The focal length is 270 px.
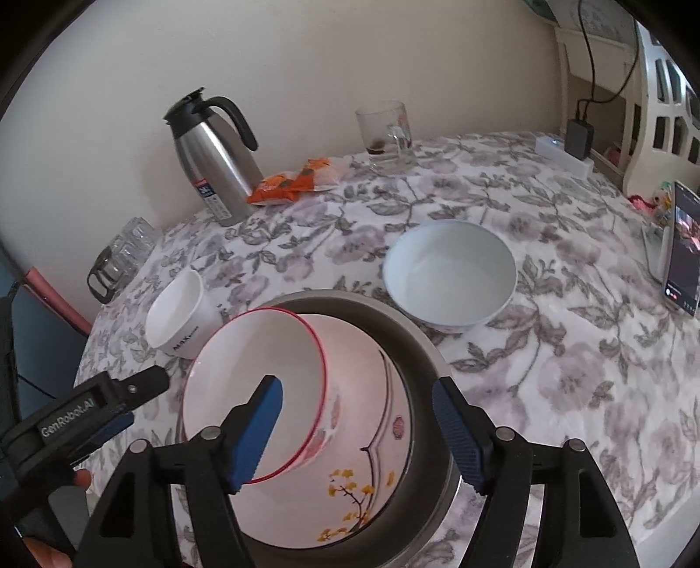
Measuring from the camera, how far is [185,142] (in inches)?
13.03

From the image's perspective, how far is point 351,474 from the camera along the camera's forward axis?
157 millimetres

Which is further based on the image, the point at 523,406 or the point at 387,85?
the point at 387,85

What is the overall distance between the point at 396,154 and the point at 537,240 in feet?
0.84

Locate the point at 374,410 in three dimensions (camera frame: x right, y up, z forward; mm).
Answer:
(14, -71, 175)

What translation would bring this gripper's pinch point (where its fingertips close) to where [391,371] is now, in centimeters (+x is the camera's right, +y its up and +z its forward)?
(2.3, -0.5, 4.3)

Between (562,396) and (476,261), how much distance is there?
0.15m

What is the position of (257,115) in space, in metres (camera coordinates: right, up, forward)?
(-0.203, 0.403, 0.427)

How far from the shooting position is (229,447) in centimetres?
6.7

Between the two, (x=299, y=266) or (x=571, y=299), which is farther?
(x=299, y=266)

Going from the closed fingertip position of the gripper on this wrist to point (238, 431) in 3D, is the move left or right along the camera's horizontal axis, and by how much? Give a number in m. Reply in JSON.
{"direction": "left", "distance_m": 0.038}

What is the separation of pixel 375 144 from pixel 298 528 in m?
0.48

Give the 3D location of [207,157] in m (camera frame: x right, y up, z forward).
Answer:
(-0.255, 0.261, 0.361)

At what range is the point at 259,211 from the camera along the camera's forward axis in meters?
0.46

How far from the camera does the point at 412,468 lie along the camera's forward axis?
13.0cm

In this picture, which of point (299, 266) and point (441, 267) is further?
point (299, 266)

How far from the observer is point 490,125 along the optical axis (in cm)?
43.3

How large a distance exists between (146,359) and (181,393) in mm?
135

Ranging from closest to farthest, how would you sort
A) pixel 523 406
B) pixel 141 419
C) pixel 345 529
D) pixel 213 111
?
pixel 345 529 → pixel 523 406 → pixel 141 419 → pixel 213 111

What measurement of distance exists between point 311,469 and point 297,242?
0.967ft

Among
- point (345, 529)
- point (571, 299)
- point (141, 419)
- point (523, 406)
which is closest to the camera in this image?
point (345, 529)

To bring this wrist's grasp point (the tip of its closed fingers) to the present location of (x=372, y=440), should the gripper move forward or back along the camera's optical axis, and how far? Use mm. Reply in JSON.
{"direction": "forward", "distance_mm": 38}

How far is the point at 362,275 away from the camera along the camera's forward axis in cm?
30.1

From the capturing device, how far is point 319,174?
0.40 m

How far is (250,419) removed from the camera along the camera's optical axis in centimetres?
8.1

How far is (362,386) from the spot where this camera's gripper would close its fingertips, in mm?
58

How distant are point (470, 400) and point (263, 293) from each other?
26.9 centimetres
